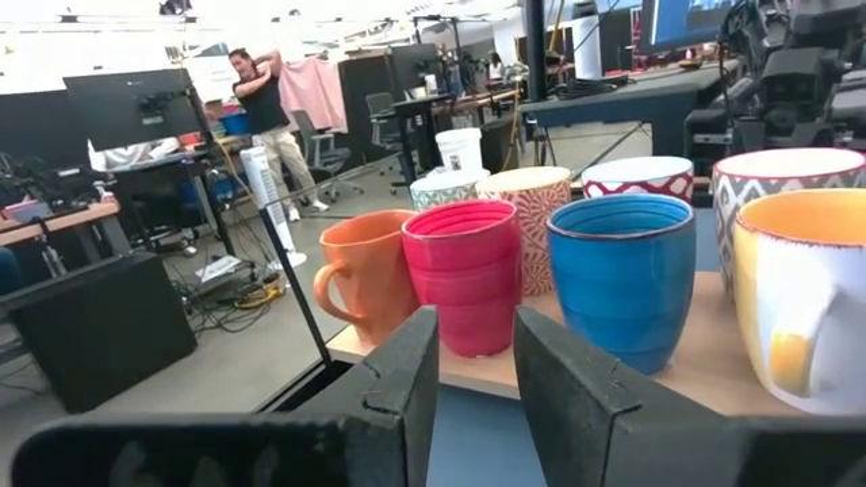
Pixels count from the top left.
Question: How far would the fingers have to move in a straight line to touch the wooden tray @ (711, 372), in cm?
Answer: Something like 23.9 cm.

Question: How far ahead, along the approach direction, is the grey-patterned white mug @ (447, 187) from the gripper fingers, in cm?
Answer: Still 32.1 cm.

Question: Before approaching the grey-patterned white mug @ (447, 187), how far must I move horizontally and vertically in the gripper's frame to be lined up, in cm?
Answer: You'd move 0.2 cm left and 3.4 cm down.

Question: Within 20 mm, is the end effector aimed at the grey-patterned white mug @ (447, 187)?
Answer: no

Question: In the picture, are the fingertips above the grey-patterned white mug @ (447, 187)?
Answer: No.

